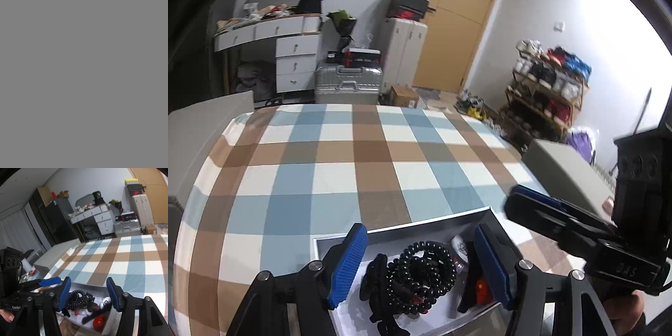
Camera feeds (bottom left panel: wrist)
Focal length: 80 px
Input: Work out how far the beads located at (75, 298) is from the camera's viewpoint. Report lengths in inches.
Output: 6.7 inches
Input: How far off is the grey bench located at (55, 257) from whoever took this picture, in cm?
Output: 52.0 centimeters
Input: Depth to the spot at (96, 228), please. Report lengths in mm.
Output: 1896 millimeters
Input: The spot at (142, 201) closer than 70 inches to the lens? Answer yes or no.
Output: yes
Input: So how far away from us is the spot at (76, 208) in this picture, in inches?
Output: 66.6 inches
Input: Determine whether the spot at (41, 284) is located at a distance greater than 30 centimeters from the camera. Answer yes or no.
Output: no
